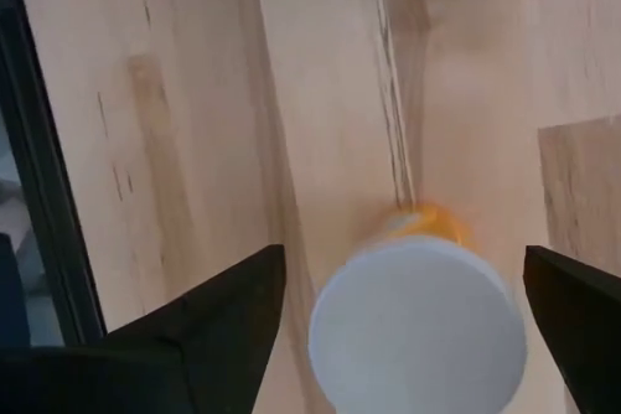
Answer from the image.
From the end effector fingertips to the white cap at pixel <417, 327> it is 3 centimetres.
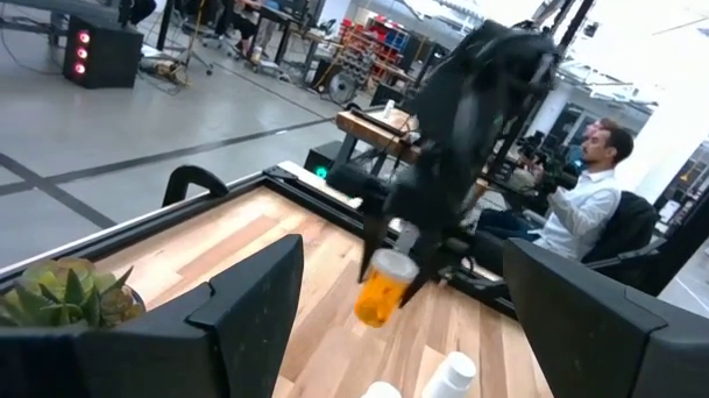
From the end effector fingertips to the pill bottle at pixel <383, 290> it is 25 centimetres.
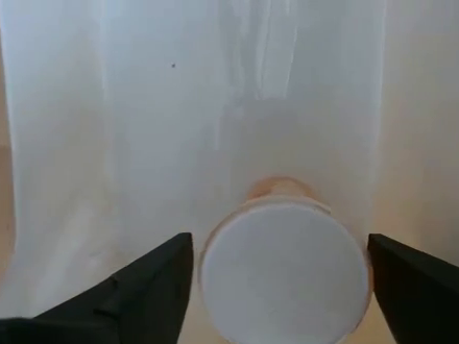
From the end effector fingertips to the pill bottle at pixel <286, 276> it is 3 centimetres.
